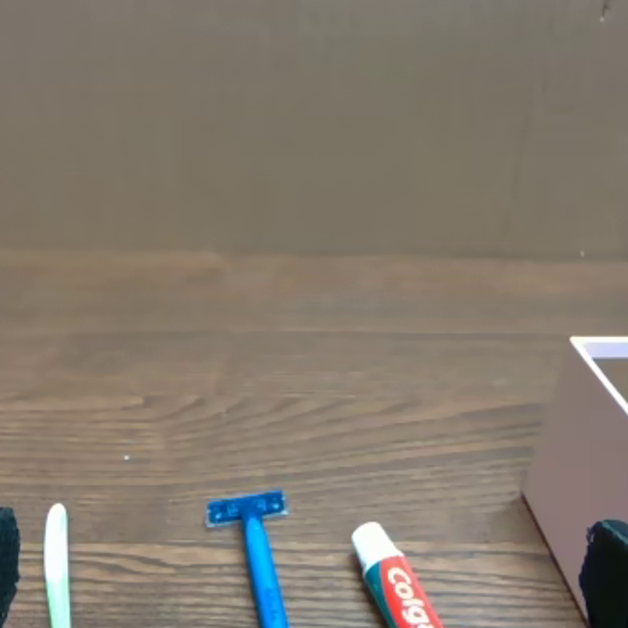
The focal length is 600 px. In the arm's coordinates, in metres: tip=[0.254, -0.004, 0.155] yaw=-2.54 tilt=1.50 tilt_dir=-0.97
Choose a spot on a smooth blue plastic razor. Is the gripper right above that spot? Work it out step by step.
Smooth blue plastic razor: at (246, 509)
Where the gripper would land: below the picture
Error right in the picture ≈ -0.020 m
Error up in the picture ≈ 0.149 m
Picture right, in the arm's axes = (cos(yaw), sin(yaw)) = (cos(-2.54), sin(-2.54)) = (-0.824, -0.566)
Picture up, in the arm's axes = (-sin(yaw), cos(yaw)) = (0.566, -0.824)
Move = error right * picture right + error up * picture up = -0.020 * (-0.824, -0.566) + 0.149 * (0.566, -0.824) = (0.101, -0.111) m
New position = tip + move = (0.254, -0.004) + (0.101, -0.111) = (0.355, -0.115) m
Distance to move = sqrt(0.101^2 + (-0.111)^2) = 0.150 m
Lined up (within 0.02 m)? 0.150 >= 0.02, so no
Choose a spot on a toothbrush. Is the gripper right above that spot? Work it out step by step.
Toothbrush: at (59, 519)
Where the gripper would land: below the picture
Error right in the picture ≈ -0.115 m
Error up in the picture ≈ 0.146 m
Picture right, in the arm's axes = (cos(yaw), sin(yaw)) = (cos(-2.54), sin(-2.54)) = (-0.824, -0.566)
Picture up, in the arm's axes = (-sin(yaw), cos(yaw)) = (0.566, -0.824)
Move = error right * picture right + error up * picture up = -0.115 * (-0.824, -0.566) + 0.146 * (0.566, -0.824) = (0.177, -0.055) m
New position = tip + move = (0.254, -0.004) + (0.177, -0.055) = (0.431, -0.059) m
Distance to move = sqrt(0.177^2 + (-0.055)^2) = 0.185 m
Lined up (within 0.02 m)? 0.185 >= 0.02, so no
